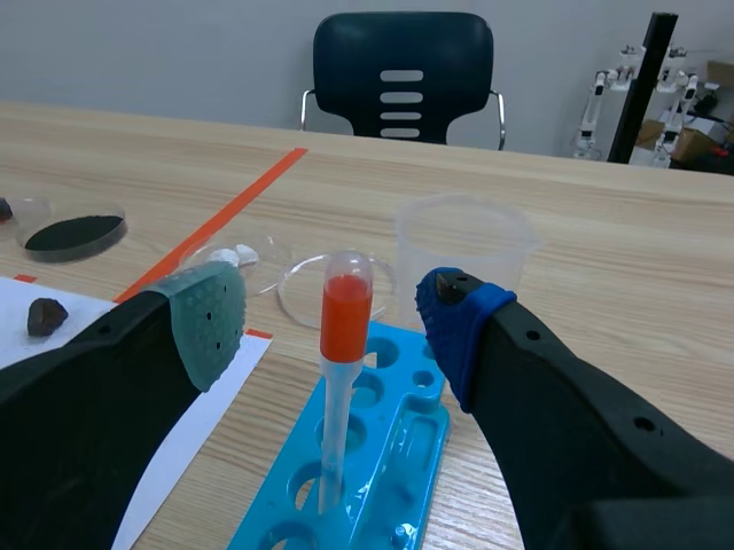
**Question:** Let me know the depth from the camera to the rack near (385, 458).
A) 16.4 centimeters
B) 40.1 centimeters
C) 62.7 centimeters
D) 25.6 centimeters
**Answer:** A)

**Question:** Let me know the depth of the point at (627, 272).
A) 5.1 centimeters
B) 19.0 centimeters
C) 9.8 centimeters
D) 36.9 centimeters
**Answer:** D)

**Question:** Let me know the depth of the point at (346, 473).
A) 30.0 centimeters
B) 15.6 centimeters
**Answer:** B)

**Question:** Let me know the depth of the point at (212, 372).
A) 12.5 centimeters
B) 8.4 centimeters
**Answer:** A)

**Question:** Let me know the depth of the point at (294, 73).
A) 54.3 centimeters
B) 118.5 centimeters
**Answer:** B)

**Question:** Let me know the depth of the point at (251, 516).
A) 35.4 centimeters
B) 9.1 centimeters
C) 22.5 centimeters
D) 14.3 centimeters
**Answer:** D)

